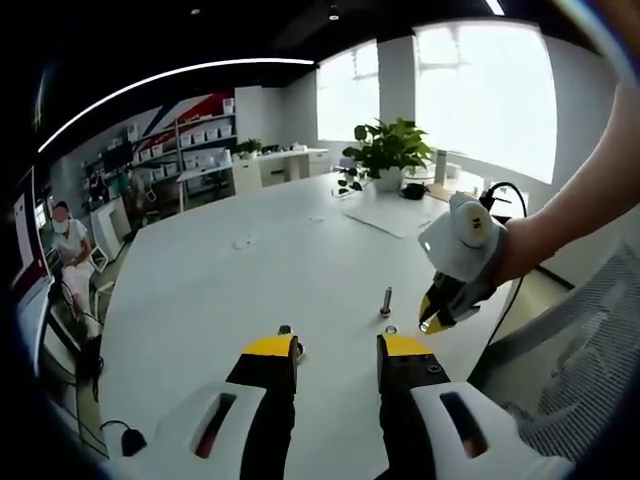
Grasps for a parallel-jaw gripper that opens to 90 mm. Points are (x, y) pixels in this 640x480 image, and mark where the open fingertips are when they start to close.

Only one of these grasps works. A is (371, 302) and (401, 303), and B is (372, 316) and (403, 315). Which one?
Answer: A

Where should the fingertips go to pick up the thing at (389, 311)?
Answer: [[372, 297], [402, 308]]

